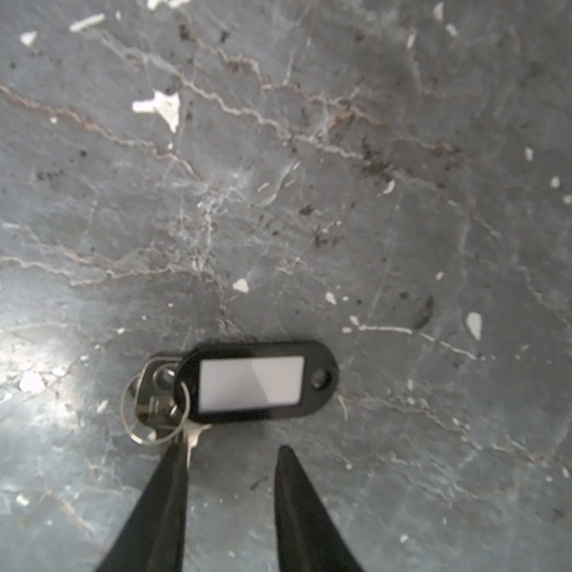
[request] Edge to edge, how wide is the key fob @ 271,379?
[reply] 22 mm wide.
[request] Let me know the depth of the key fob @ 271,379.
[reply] It's roughly 100 mm from the lens.
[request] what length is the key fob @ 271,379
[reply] Around 48 mm, longest side.
